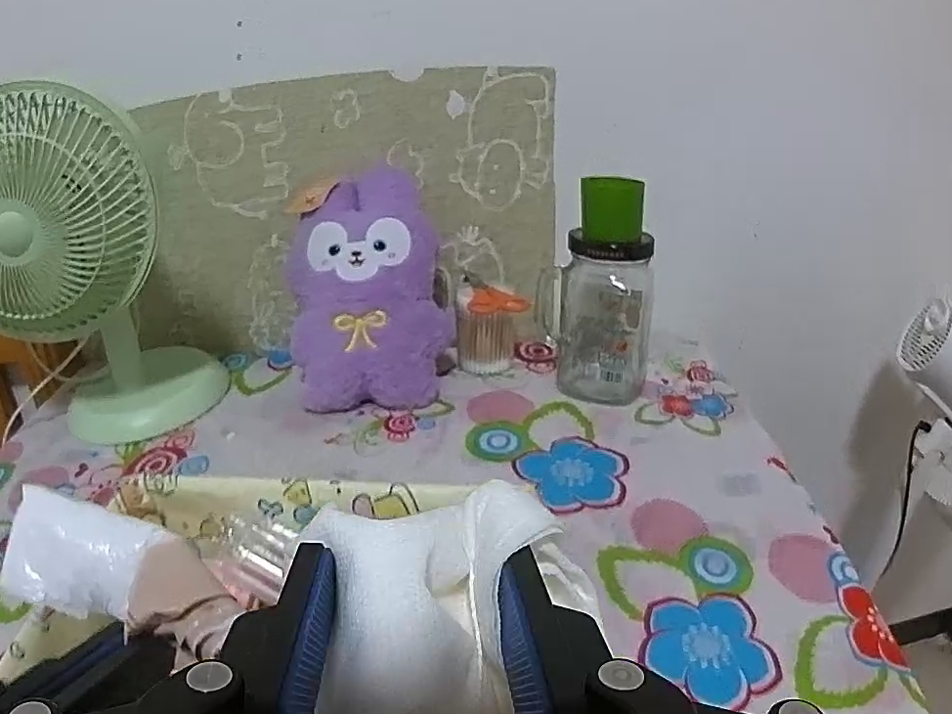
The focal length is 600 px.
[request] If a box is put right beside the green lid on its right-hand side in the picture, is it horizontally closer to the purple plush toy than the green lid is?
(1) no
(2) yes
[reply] (1) no
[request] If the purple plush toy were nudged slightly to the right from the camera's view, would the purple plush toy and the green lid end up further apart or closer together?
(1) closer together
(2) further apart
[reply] (1) closer together
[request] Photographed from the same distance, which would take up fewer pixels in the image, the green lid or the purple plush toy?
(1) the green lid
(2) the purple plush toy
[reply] (1) the green lid
